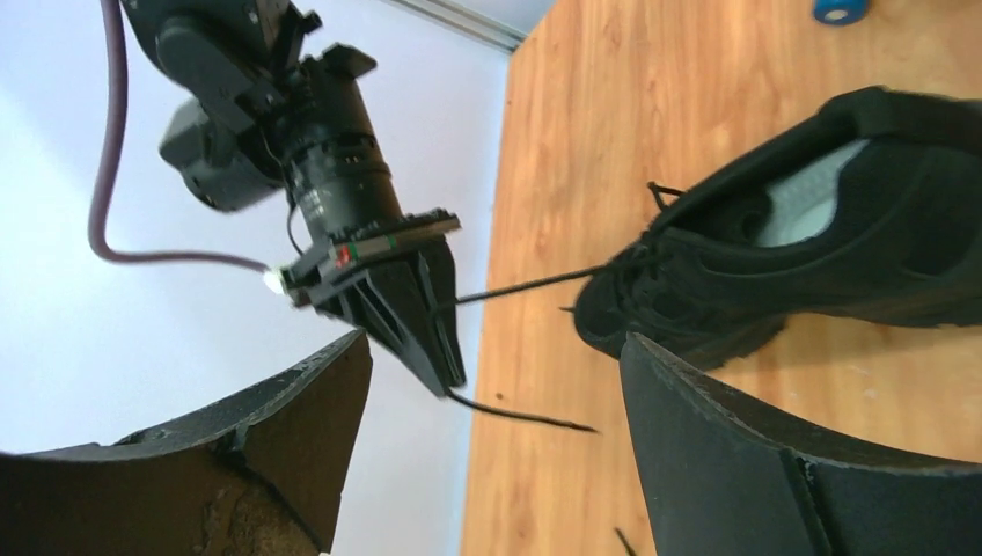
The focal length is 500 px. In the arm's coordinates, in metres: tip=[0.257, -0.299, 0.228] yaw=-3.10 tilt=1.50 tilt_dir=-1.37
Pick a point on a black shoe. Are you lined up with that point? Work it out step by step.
Black shoe: at (829, 228)
Where the gripper would land if lowered straight down: (914, 417)
Error right in the picture ≈ 0.040 m (measured in the arm's xy plane; from this camera angle, the point appears left of the landing spot)
Error up in the picture ≈ 0.052 m
Picture right, in the arm's axes = (cos(yaw), sin(yaw)) = (cos(-3.10), sin(-3.10)) = (-0.999, -0.042)
Picture up, in the arm's axes = (-sin(yaw), cos(yaw)) = (0.042, -0.999)
Move = error right × picture right + error up × picture up = 0.040 × (-0.999, -0.042) + 0.052 × (0.042, -0.999) = (-0.038, -0.054) m
Target = tip + move = (0.257, -0.299) + (-0.038, -0.054) = (0.219, -0.353) m
Distance to move = √((-0.038)² + (-0.054)²) = 0.066 m
Lined up (within 0.02 m)? 0.066 ≥ 0.02, so no
